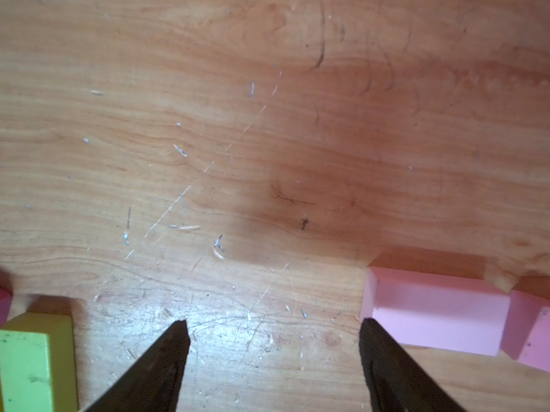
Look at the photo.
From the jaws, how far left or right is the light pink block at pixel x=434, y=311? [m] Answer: 0.073 right
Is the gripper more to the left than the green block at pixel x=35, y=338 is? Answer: No.
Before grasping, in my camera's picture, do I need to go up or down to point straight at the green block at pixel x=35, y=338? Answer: down
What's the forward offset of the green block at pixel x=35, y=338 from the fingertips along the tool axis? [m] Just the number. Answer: 0.016
